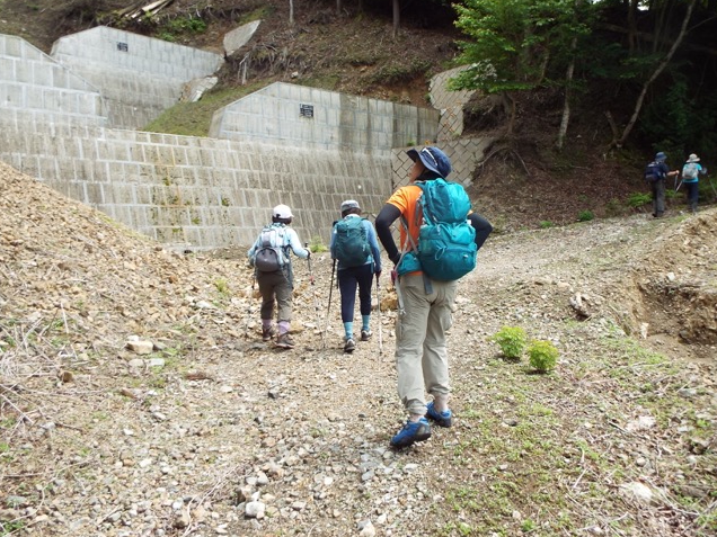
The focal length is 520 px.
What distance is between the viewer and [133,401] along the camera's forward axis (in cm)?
429

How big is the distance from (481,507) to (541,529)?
31 centimetres

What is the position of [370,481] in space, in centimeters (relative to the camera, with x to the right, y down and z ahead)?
(7, 125, 308)

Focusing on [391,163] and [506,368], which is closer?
[506,368]

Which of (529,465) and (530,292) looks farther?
(530,292)

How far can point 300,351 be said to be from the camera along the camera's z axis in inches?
228

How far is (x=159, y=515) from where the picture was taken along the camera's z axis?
303 cm

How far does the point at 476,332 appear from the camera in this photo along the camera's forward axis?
576cm

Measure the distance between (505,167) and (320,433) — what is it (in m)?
13.1

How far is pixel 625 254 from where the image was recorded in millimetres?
7661

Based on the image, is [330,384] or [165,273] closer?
[330,384]

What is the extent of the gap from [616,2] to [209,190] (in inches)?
539

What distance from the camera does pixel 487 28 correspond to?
518 inches

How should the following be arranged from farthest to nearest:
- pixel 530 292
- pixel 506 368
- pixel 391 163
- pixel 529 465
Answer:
pixel 391 163 > pixel 530 292 > pixel 506 368 > pixel 529 465

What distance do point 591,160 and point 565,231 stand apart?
195 inches

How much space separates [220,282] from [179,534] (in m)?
5.25

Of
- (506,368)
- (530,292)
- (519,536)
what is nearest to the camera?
(519,536)

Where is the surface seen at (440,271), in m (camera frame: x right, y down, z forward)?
(0.49, 0.02, 3.04)

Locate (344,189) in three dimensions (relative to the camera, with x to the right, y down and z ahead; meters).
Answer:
(-0.39, -2.32, 15.11)

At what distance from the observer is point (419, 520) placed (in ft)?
8.99

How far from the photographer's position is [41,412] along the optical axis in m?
3.77

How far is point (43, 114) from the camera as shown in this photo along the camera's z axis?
11.8m

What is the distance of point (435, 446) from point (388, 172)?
13.7 metres
